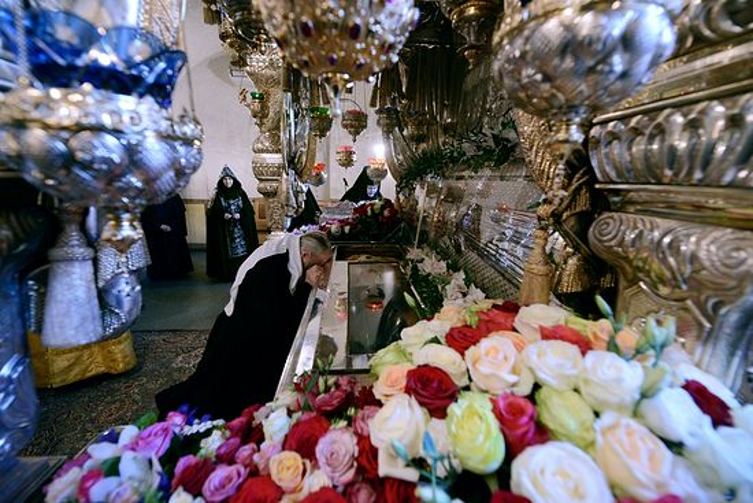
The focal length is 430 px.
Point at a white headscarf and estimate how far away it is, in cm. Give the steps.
Pixel: (263, 254)
Opposite edges: (225, 306), (301, 235)
Span in pixels = √((301 − 225)² + (306 − 235)²) = 104 px
Physical span ≈ 62.0 cm
Depth = focal length × physical span ÷ span in pixels = 430 × 62.0 ÷ 104 = 256.3 cm
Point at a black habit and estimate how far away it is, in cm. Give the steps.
Pixel: (245, 344)
Opposite edges: (200, 413), (288, 252)
Span in pixels = √((288 − 200)² + (413 − 252)²) = 183 px
Physical span ≈ 96.2 cm
Depth = focal length × physical span ÷ span in pixels = 430 × 96.2 ÷ 183 = 226.0 cm
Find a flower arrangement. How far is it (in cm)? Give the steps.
Pixel: (364, 222)
Opposite edges: (321, 229), (397, 213)
Span in pixels = √((397 − 321)² + (229 − 213)²) = 78 px
Physical span ≈ 65.0 cm
Depth = focal length × physical span ÷ span in pixels = 430 × 65.0 ÷ 78 = 358.3 cm
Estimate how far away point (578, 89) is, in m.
0.831
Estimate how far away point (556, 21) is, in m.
0.807
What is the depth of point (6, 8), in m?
0.846
